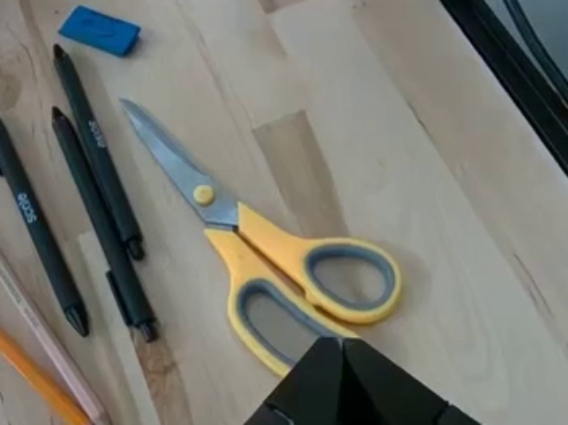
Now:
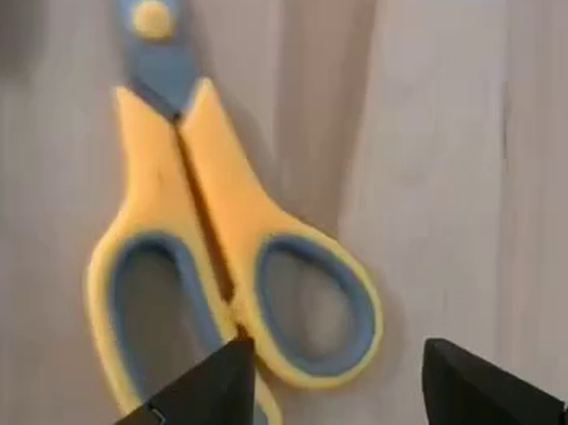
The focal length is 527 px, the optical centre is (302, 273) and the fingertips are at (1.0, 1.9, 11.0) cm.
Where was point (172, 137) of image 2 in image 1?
[237, 236]
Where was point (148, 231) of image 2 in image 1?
[246, 283]
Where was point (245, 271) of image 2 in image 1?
[303, 277]
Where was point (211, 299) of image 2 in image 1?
[294, 299]
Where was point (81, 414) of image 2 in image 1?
[261, 388]
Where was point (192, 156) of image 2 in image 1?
[250, 239]
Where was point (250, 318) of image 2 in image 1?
[320, 299]
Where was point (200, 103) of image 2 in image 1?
[241, 214]
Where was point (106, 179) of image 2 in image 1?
[218, 271]
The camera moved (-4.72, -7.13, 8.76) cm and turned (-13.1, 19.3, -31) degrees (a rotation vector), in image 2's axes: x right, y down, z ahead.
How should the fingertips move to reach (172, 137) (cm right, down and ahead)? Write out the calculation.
In image 1: (237, 236)
Lens distortion: small
With the camera's turn undone = (237, 236) rotated by (13.1, -19.3, 31) degrees = (111, 20)
Shift in y = 20 − 137 = -117 px
Pixels from centre = 20 − 273 = -253 px
Depth = (focal length × move down − pixels from centre × move ahead) ÷ shift = (527 × (-7.13) − (-253) × 8.76) ÷ (-117) = (-3757.51 − (-2216.28)) ÷ (-117) = -1541.23 ÷ (-117) = 13.2 cm
Right of the camera = (x − centre x) × depth ÷ focal length = (172 − 302) × 13.2 ÷ 527 = -3.3 cm
Down from the camera = (y − centre y) × depth ÷ focal length = (137 − 273) × 13.2 ÷ 527 = -3.4 cm
From the fingertips = (right, down, depth) − fingertips = (-3.3, -3.4, 13.2) − (1.0, 1.9, 11.0) = (-4.3, -5.3, 2.2) cm
Is that point where the fingertips would close? no
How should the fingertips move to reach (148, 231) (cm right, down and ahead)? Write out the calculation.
In image 1: (246, 283)
Lens distortion: small
With the camera's turn undone = (246, 283) rotated by (13.1, -19.3, 31) degrees = (94, 74)
Shift in y = 74 − 231 = -157 px
Pixels from centre = 74 − 273 = -199 px
Depth = (focal length × move down − pixels from centre × move ahead) ÷ shift = (527 × (-7.13) − (-199) × 8.76) ÷ (-157) = (-3757.51 − (-1743.24)) ÷ (-157) = -2014.27 ÷ (-157) = 12.8 cm
Right of the camera = (x − centre x) × depth ÷ focal length = (148 − 302) × 12.8 ÷ 527 = -3.7 cm
Down from the camera = (y − centre y) × depth ÷ focal length = (231 − 273) × 12.8 ÷ 527 = -1.0 cm
From the fingertips = (right, down, depth) − fingertips = (-3.7, -1.0, 12.8) − (1.0, 1.9, 11.0) = (-4.7, -2.9, 1.8) cm
Is that point where the fingertips would close? no
